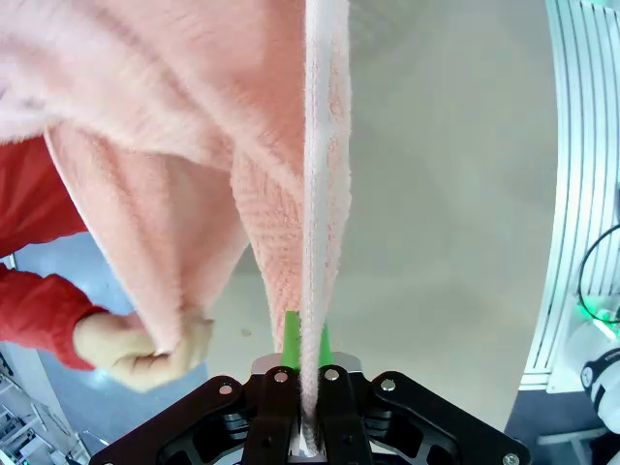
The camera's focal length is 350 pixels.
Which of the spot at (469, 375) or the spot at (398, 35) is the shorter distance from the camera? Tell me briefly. Going with the spot at (398, 35).
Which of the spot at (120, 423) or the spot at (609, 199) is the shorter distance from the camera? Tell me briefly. Going with the spot at (609, 199).
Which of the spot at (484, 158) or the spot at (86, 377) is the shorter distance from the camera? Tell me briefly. Going with the spot at (484, 158).
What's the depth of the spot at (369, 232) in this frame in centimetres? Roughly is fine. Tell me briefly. The spot at (369, 232) sits about 51 cm away.
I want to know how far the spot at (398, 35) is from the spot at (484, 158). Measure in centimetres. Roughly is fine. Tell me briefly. Somewhere around 21 cm.
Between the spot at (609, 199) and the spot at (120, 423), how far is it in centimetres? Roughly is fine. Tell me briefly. approx 318 cm
